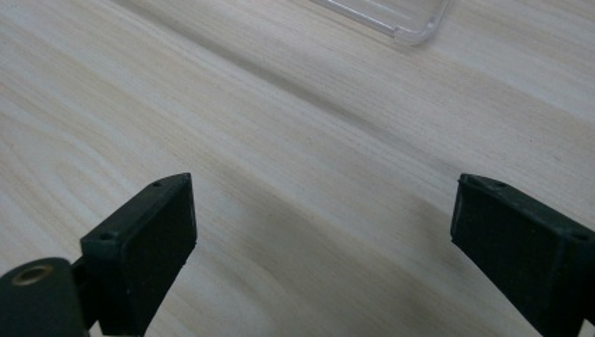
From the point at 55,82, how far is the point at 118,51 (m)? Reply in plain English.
The vector from the point at 55,82 to the point at 118,51 has a length of 0.034 meters.

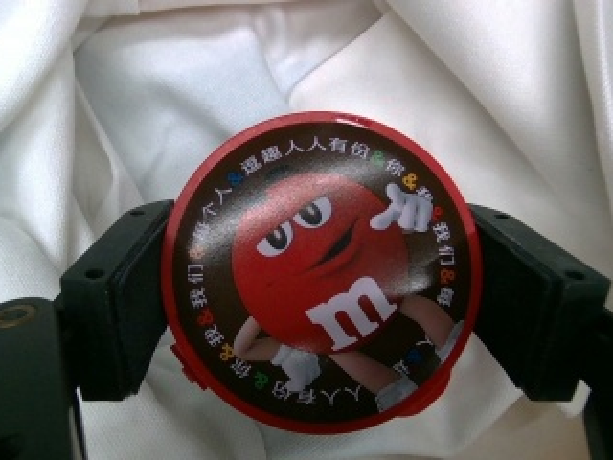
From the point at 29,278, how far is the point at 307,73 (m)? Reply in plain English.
The vector from the point at 29,278 to the point at 307,73 has a length of 0.127 meters.

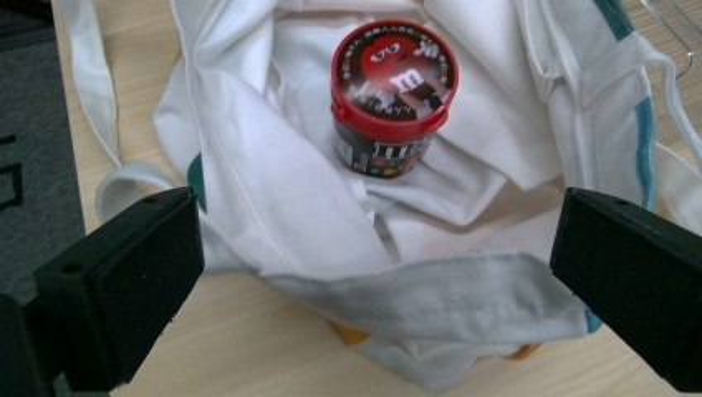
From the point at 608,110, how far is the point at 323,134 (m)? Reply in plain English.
The vector from the point at 608,110 to the point at 323,134 has a length of 0.165 meters.

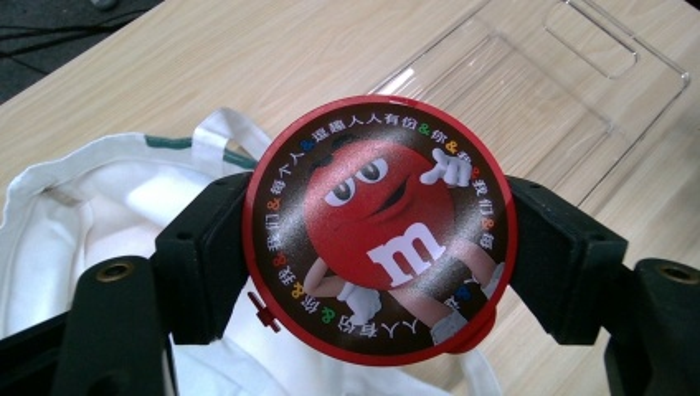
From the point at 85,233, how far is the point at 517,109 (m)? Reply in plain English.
The vector from the point at 85,233 to the point at 517,109 has a length of 0.395 meters.

